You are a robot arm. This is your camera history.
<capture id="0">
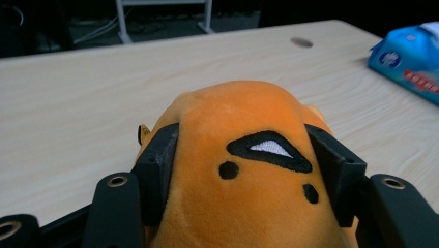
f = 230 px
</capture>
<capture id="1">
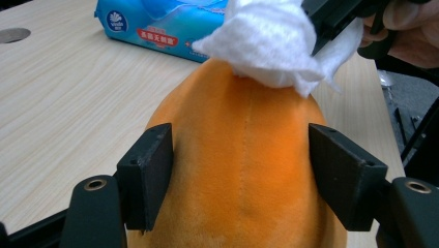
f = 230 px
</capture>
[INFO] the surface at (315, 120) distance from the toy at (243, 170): 4 cm
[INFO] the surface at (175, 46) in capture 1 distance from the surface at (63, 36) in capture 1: 18 cm
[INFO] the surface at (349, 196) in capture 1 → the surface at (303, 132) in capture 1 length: 3 cm
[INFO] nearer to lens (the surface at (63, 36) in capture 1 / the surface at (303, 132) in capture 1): the surface at (303, 132) in capture 1
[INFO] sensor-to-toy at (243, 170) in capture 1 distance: 8 cm
